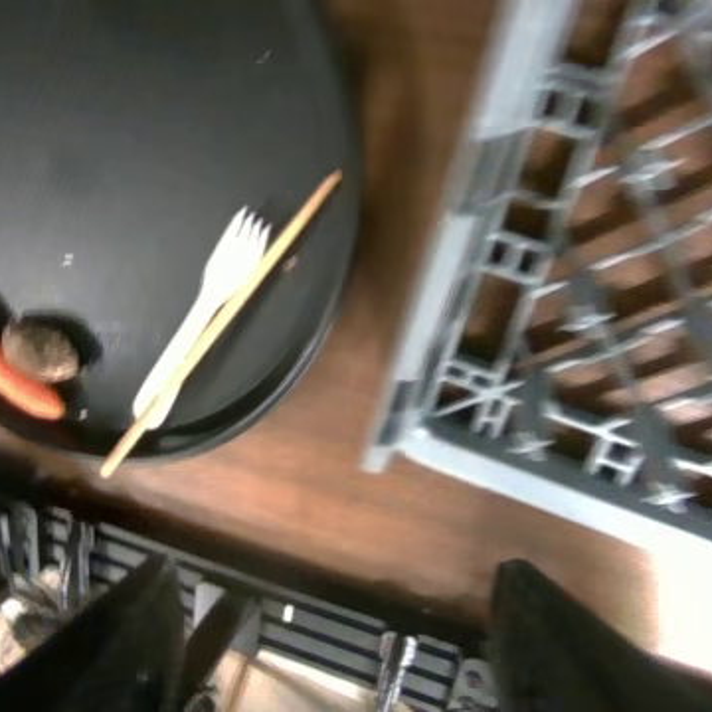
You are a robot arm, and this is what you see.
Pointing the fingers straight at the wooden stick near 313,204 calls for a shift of 14 millimetres left and 4 millimetres up.
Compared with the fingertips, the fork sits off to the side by 52 millimetres left.
